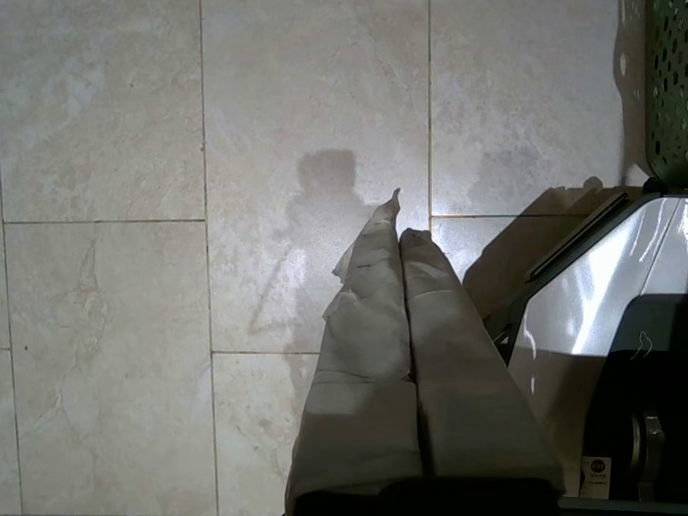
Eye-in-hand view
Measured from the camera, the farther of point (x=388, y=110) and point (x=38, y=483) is point (x=38, y=483).
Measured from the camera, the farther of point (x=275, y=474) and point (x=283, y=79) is point (x=275, y=474).
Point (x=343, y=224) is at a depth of 78.6 cm.
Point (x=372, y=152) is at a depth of 75.9 cm.
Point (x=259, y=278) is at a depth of 82.2 cm.
